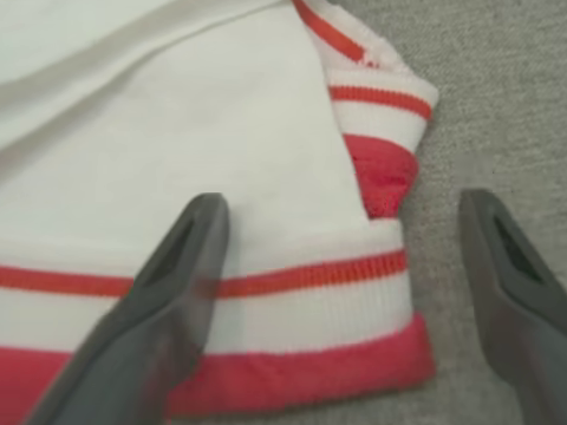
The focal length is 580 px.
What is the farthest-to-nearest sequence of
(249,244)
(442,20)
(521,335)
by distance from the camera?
(442,20) > (249,244) > (521,335)

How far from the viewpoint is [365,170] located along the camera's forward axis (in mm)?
104

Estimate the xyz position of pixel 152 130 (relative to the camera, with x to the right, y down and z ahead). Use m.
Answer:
(-0.025, -0.016, 0.114)

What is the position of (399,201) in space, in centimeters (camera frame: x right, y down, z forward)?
(2.1, -0.2, 10.4)

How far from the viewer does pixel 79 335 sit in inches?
3.97

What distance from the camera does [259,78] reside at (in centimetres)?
11.3

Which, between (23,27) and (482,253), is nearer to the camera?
(482,253)

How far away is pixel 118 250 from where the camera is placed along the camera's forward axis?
0.345 feet

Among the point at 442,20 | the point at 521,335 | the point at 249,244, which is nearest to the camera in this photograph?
the point at 521,335

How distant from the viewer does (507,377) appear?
0.08 meters

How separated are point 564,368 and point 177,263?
0.06m

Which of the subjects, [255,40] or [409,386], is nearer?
[409,386]

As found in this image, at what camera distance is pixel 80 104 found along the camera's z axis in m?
0.12

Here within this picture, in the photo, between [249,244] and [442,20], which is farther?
[442,20]

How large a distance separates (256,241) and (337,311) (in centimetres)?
1.8

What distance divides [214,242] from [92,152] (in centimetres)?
3.5

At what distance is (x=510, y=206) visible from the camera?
0.343 feet

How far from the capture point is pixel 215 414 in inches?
3.97

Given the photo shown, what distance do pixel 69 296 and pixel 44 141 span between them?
3.2cm

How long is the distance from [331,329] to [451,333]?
2.1 centimetres

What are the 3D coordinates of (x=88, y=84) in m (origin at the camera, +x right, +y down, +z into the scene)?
(-0.038, -0.025, 0.115)

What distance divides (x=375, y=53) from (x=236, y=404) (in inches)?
2.80

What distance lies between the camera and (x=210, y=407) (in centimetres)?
10.0
